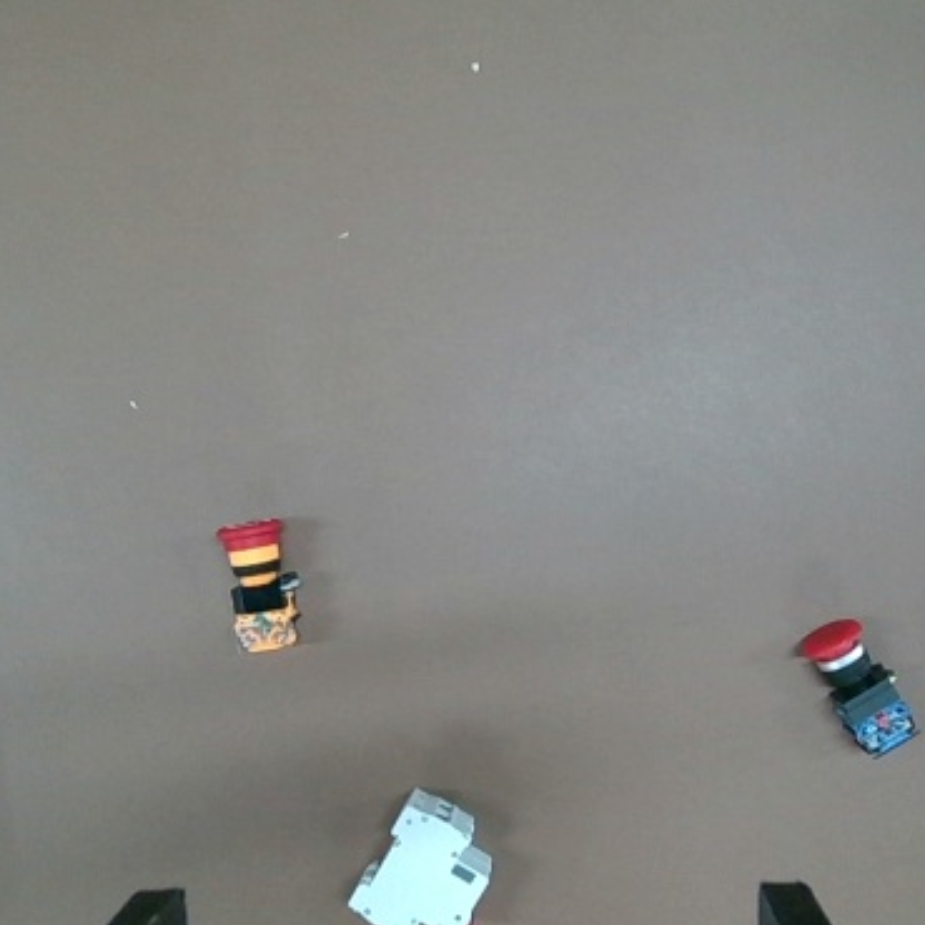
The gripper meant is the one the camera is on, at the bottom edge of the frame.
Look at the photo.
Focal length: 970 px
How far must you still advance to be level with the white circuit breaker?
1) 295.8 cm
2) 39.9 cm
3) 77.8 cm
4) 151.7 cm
2
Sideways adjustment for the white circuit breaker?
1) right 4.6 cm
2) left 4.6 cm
2
